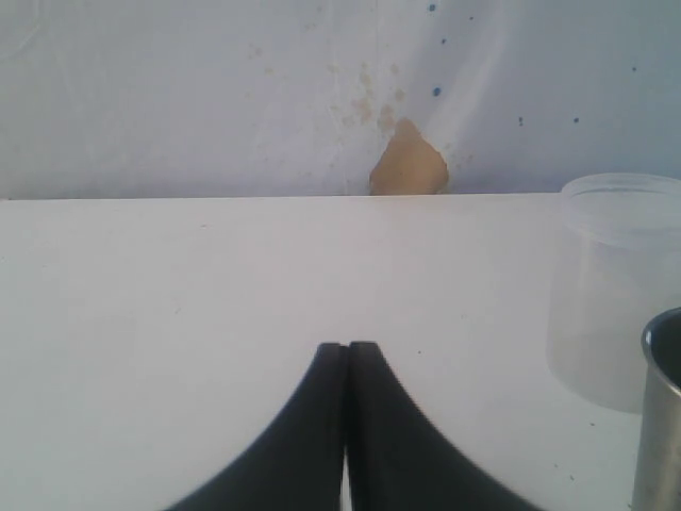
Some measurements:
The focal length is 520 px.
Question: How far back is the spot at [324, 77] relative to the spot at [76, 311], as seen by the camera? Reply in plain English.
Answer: Around 19.4 centimetres deeper.

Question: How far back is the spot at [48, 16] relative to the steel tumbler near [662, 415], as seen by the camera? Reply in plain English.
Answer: Around 45.6 centimetres deeper.

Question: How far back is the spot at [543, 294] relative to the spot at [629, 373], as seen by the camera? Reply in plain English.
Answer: Around 14.7 centimetres deeper.

